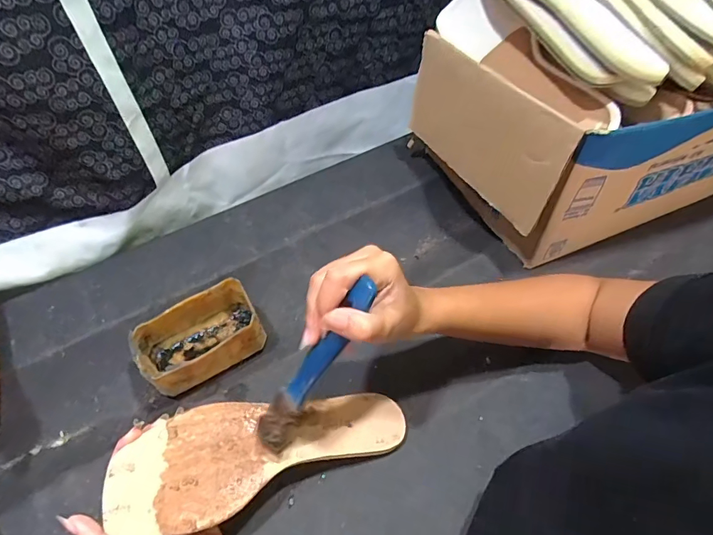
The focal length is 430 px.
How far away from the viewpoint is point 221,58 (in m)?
0.64

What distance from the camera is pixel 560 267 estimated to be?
1.660ft

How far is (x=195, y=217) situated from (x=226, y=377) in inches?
16.59

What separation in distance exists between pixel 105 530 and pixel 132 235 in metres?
0.50

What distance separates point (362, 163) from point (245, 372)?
333mm

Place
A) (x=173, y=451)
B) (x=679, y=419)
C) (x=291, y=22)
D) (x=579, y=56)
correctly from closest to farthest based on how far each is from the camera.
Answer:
(x=679, y=419) → (x=173, y=451) → (x=579, y=56) → (x=291, y=22)

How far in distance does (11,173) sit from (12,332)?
0.23m

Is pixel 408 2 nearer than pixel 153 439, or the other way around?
pixel 153 439

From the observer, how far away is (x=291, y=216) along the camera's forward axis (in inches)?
21.86

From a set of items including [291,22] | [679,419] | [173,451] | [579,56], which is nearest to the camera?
[679,419]

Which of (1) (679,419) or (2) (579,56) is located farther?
(2) (579,56)

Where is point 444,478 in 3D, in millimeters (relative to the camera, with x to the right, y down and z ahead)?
(74, 182, 368)

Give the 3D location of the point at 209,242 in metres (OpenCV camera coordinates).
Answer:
(-0.186, -0.030, 0.530)

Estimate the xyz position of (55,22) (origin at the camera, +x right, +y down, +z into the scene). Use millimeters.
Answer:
(-332, -267, 461)

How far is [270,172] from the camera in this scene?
0.81 meters

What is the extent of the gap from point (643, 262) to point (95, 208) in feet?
2.36

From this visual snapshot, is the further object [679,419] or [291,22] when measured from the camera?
[291,22]

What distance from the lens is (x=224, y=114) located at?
2.275 feet

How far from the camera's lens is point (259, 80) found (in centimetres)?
68.6

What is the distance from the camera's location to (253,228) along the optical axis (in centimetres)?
54.7

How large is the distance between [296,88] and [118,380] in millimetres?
528

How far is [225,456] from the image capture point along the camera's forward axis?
325 millimetres

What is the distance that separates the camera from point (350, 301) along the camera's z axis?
0.28 metres
